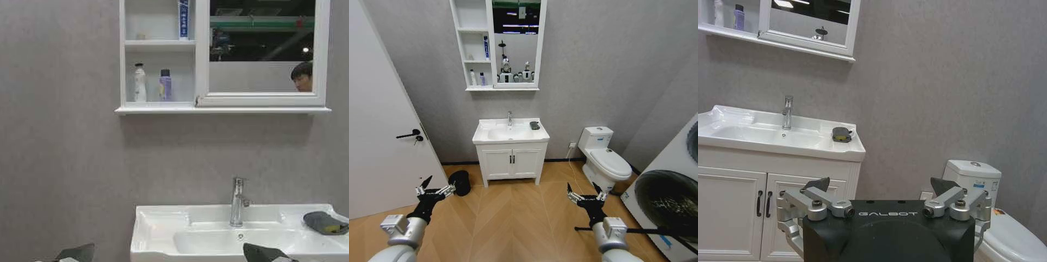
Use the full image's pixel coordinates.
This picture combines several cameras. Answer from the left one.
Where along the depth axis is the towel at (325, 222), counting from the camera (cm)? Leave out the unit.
113.4
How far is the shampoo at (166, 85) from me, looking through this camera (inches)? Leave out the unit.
46.9
